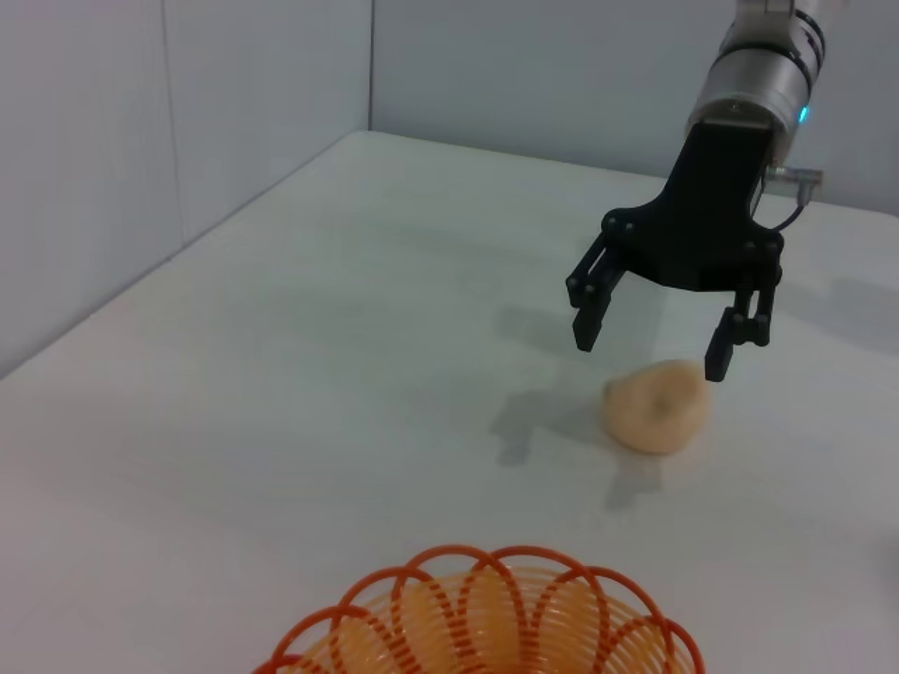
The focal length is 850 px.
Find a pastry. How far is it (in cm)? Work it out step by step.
Position in the image: (655, 407)
Edge pixels: (600, 407), (708, 407)
Size in pixels = 708 - 600 = 108 px
Real size ~ 6.4 cm
Depth = focal length * real size / size in pixels = 850 * 6.4 / 108 = 50.4 cm
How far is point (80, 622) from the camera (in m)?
0.384
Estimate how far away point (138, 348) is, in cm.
55.8
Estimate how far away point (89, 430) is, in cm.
48.8
